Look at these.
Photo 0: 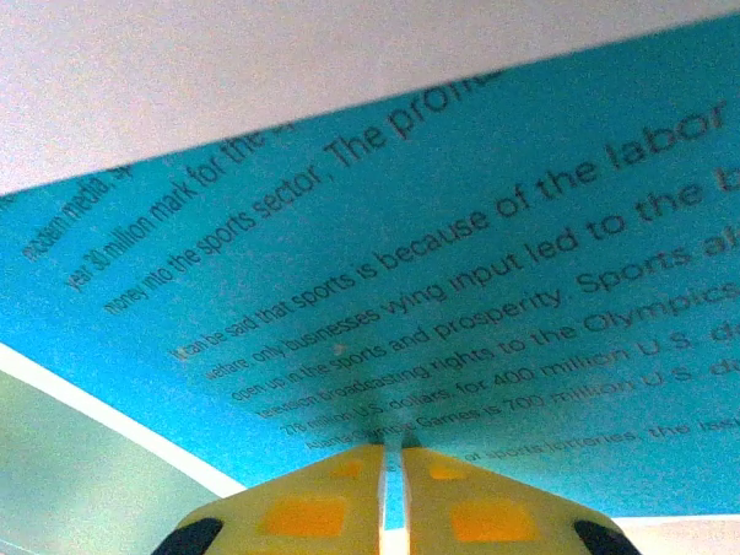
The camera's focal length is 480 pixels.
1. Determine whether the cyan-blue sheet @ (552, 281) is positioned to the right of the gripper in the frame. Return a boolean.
True
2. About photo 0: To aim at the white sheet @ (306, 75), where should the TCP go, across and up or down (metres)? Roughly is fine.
Left: 0.01 m, up: 0.07 m.
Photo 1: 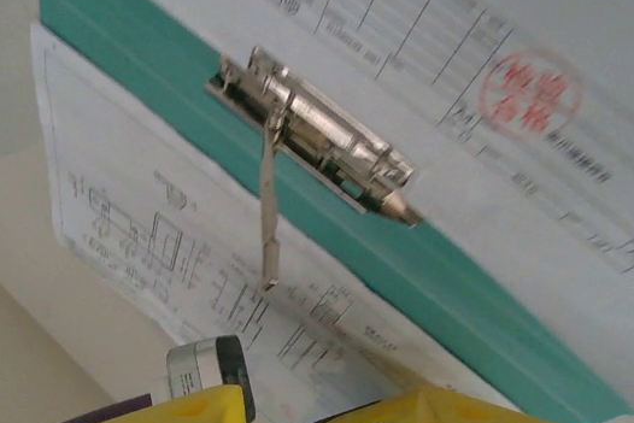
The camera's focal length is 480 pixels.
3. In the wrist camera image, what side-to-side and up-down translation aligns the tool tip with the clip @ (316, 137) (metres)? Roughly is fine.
Left: 0.01 m, up: 0.03 m.
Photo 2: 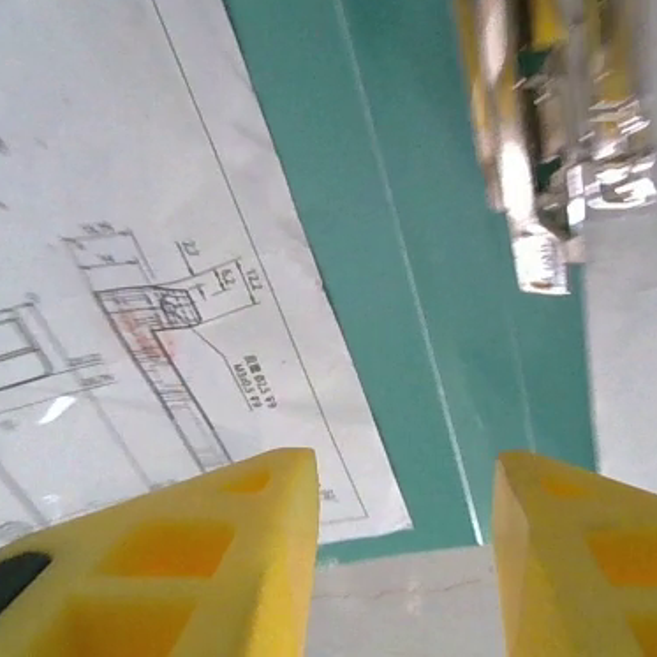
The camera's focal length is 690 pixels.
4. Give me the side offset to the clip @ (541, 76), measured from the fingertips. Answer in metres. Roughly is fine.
Right: 0.02 m.
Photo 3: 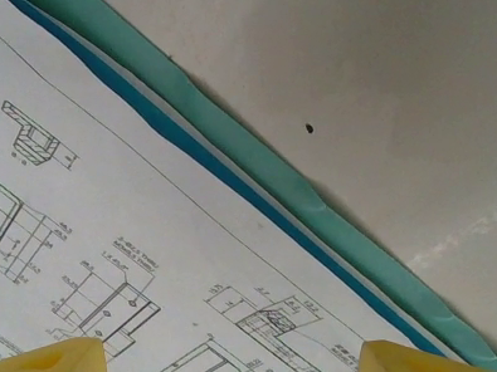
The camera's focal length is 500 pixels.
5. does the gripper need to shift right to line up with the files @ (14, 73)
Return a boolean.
False
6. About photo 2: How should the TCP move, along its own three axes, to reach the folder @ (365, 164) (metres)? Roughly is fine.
Left: 0.01 m, up: 0.02 m, forward: 0.06 m.
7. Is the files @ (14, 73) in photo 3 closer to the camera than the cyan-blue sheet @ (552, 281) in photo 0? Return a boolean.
False
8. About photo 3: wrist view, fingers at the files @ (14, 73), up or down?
Up.
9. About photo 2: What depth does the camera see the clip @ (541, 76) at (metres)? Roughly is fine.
0.11 m.
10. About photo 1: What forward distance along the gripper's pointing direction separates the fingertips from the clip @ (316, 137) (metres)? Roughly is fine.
0.11 m.
